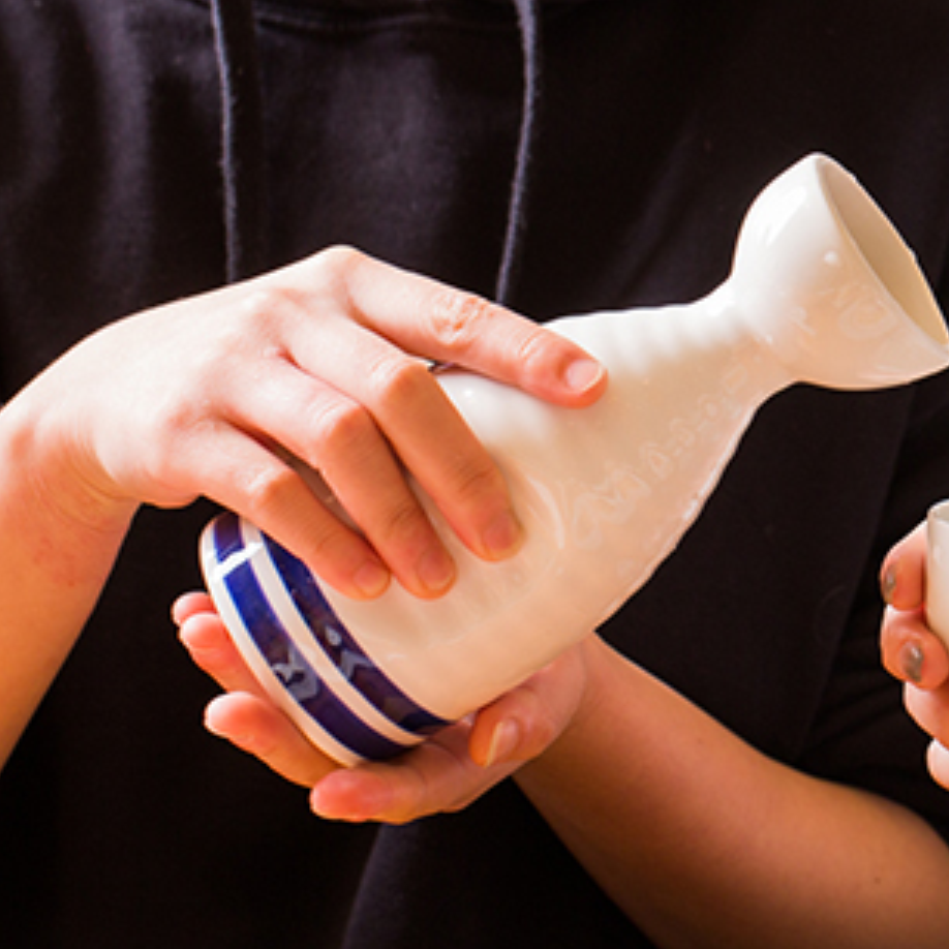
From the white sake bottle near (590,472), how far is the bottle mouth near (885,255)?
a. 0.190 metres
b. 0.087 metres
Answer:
b.
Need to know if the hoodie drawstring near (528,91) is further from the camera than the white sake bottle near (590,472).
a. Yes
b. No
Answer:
a.
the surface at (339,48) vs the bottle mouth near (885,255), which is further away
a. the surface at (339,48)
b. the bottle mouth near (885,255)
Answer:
a.
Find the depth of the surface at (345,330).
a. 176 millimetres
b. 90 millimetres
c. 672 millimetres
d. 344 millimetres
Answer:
c.
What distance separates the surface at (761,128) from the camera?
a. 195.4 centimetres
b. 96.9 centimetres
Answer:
b.
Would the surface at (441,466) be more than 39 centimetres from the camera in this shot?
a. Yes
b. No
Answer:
a.
